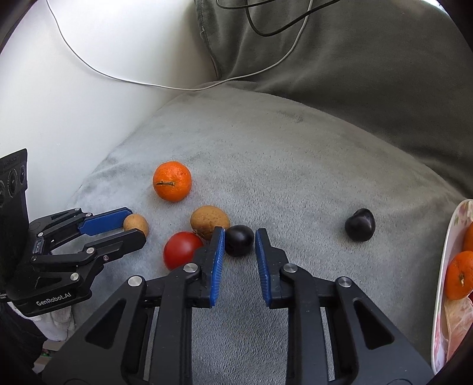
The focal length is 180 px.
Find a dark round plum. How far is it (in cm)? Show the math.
Location: (239, 240)
Opposite edges: (239, 257), (240, 224)
Size in the image = √((240 − 239)² + (257 − 224)²) = 33 px
Physical size ≈ 2.4 cm
Distance from the camera = focal length × physical size ÷ size in the image = 180 × 2.4 ÷ 33 = 13.1 cm
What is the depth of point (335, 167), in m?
0.151
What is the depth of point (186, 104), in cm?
27.0
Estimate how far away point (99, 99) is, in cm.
19.8
